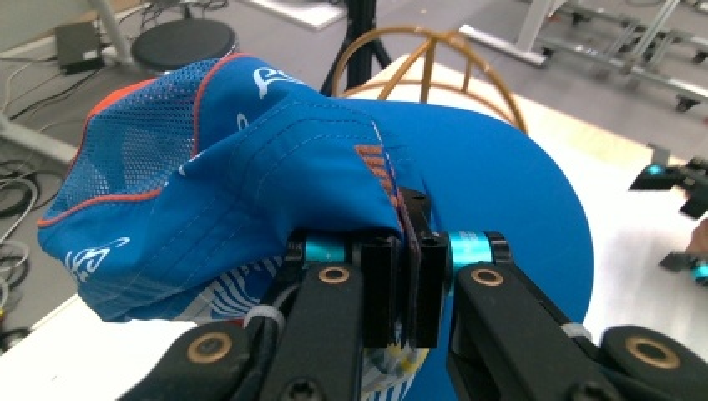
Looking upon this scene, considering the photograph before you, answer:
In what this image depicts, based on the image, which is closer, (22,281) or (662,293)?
(662,293)

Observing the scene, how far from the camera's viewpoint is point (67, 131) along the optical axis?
4.792 feet

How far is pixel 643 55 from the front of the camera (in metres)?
1.792

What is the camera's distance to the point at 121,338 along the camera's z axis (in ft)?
1.113

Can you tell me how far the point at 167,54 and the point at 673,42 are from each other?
99.58 inches

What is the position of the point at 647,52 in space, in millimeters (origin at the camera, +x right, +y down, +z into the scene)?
(1474, -745, 1810)

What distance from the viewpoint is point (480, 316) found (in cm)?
6.3

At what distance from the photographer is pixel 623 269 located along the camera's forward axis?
402 millimetres

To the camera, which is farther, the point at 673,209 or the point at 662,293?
the point at 673,209

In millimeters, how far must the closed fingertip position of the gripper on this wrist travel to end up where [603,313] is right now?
372

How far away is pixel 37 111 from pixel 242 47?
953 millimetres

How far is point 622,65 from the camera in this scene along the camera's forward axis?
1723 millimetres

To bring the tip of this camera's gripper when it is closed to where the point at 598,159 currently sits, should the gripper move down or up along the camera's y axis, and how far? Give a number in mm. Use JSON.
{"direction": "up", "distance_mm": 69}

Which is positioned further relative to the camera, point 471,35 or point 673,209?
point 471,35

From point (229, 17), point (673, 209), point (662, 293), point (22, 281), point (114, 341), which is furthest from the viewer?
point (229, 17)

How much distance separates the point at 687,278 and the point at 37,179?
175.0cm

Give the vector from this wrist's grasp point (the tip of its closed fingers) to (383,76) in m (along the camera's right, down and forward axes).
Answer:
(0.045, -0.244, 0.573)

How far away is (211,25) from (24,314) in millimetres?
1014

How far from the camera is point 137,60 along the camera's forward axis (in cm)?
105.5

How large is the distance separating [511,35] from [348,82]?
3.873 feet

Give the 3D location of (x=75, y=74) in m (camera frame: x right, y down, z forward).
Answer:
(-1.328, -0.602, 1.714)

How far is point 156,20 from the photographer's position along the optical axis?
2.094 m

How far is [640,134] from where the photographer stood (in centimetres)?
156.4

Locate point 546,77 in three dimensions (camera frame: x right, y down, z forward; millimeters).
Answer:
(974, -622, 1822)

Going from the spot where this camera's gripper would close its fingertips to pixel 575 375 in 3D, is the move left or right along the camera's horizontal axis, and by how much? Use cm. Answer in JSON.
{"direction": "right", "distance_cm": 2.1}

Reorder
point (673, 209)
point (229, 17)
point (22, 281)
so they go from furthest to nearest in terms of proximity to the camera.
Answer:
1. point (229, 17)
2. point (22, 281)
3. point (673, 209)

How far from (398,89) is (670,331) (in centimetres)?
47.0
